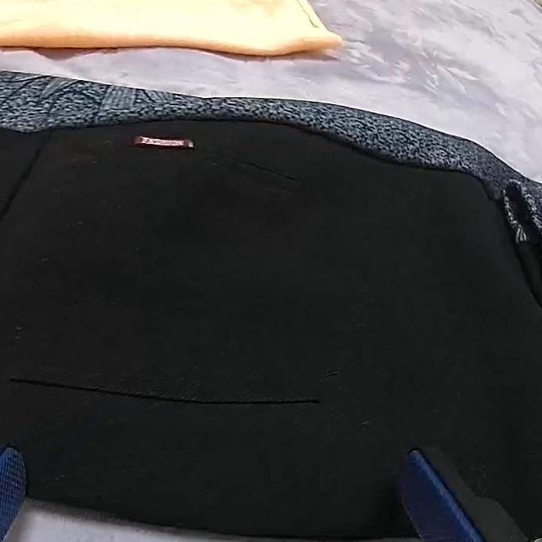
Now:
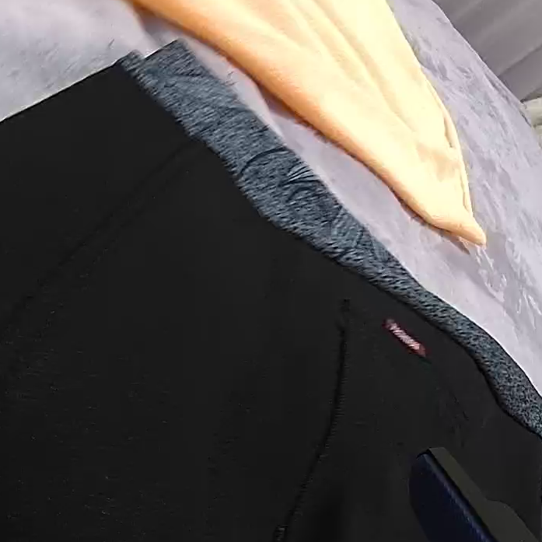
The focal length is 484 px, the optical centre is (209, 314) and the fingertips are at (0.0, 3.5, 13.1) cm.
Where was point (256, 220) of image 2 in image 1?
[12, 138]
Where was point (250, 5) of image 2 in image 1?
[9, 0]
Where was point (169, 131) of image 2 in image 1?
out of view
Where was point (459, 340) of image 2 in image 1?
[256, 117]
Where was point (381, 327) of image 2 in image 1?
[128, 146]
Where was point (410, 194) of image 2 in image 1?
[230, 44]
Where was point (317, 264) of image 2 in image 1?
[66, 136]
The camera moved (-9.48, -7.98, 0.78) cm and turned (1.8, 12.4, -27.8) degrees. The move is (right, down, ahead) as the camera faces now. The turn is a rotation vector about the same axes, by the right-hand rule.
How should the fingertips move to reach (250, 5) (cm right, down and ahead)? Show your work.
In image 1: (9, 0)
Lens distortion: too large to triangulate
Estimated depth ~ 22.7 cm
Right of the camera ~ 2.2 cm
Down from the camera ~ -17.1 cm
From the fingertips = (right, down, depth) - fingertips = (2.2, -17.1, 22.7) - (0.0, 3.5, 13.1) = (2.2, -20.6, 9.6) cm
Would the fingertips close on that exact spot? no
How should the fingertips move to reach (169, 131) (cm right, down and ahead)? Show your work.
In image 1: out of view, so can't triangulate
Estimated depth ~ 15.4 cm
Right of the camera ~ -1.4 cm
Down from the camera ~ -6.1 cm
From the fingertips = (right, down, depth) - fingertips = (-1.4, -6.1, 15.4) - (0.0, 3.5, 13.1) = (-1.4, -9.6, 2.3) cm
Would the fingertips close on that exact spot? no
